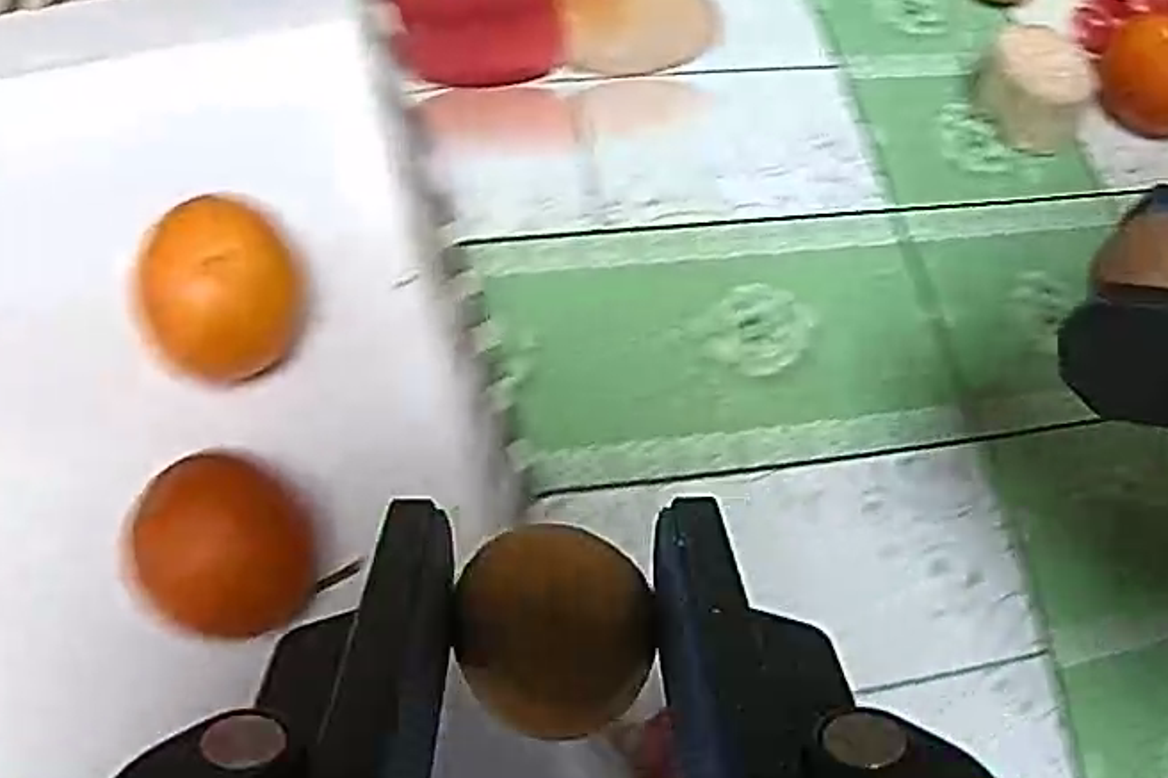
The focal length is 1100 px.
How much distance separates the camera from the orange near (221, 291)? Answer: Somewhere near 18.8 cm.
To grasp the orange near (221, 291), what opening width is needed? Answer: 3.1 cm
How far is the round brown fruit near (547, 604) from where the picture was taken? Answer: Close to 11.0 cm.
